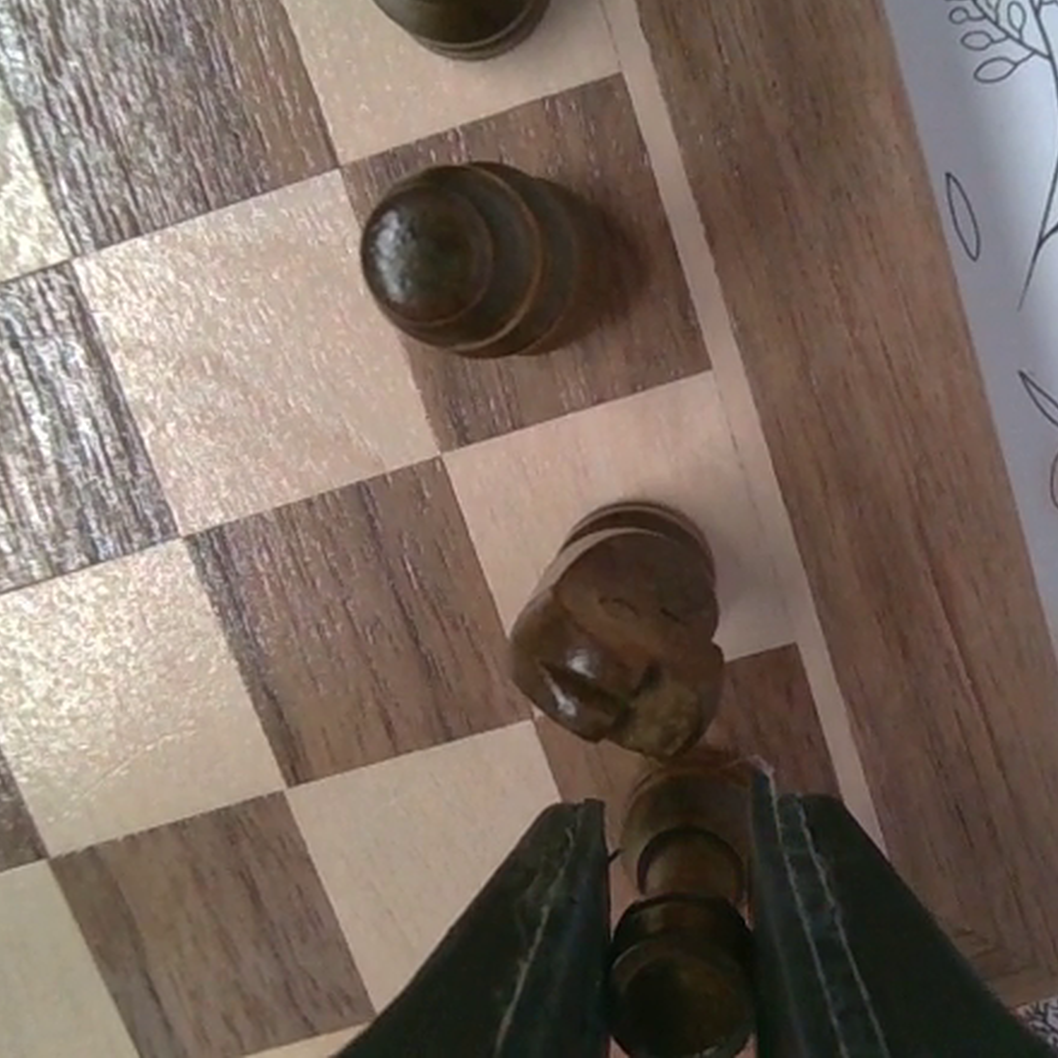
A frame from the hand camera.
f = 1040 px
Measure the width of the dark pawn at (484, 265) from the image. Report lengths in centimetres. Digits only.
1.4
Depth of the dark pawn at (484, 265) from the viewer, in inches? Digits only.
2.6
